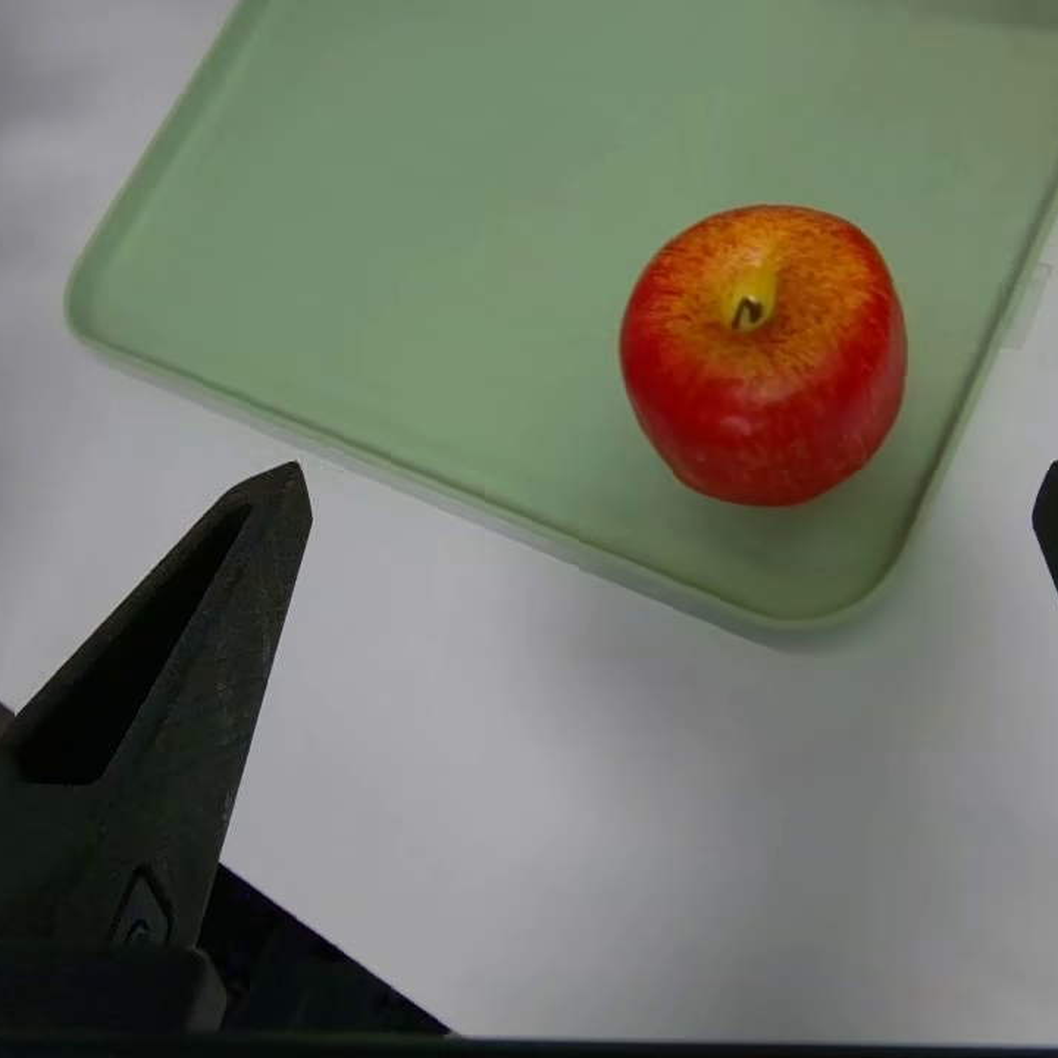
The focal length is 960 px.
<question>Width across the apple at (764, 318), please. [m]</question>
<answer>0.073</answer>
<question>Looking at this photo, what's the depth of the apple at (764, 318) (m)?</question>
<answer>0.246</answer>
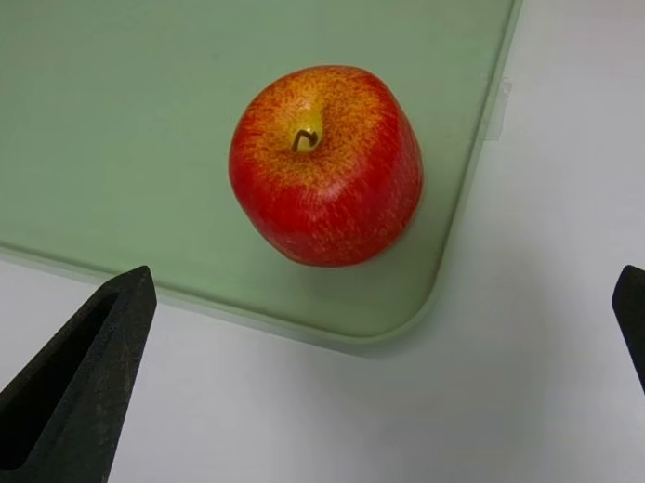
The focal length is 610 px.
<question>Looking at this photo, what's the depth of the apple at (327, 172) (m)?</question>
<answer>0.218</answer>
